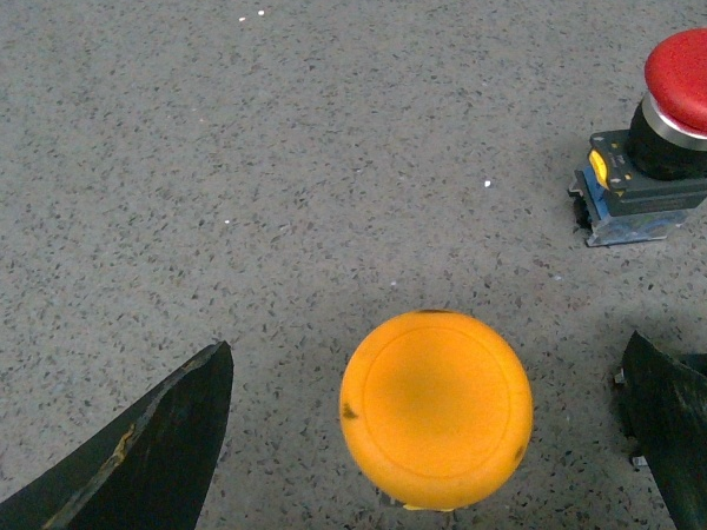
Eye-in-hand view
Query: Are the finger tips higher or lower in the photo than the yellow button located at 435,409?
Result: higher
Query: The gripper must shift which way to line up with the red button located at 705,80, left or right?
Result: right
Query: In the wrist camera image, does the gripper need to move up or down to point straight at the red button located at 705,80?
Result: up
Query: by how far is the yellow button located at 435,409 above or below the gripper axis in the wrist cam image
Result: 2 mm down
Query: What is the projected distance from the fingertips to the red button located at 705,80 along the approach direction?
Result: 57 mm
